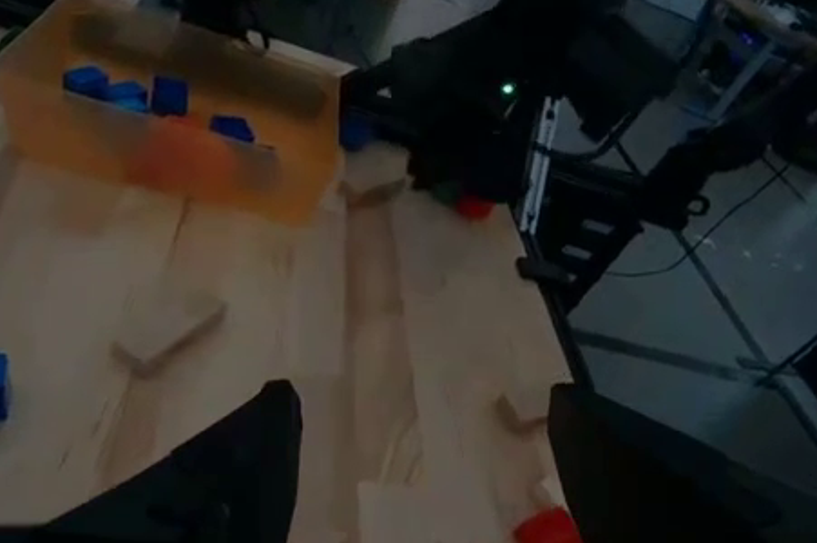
Prompt: Project the fingertip-to-wooden block at (165, 323) vector onto the approach axis: how long is it? No need to be exact.
Response: 25 cm

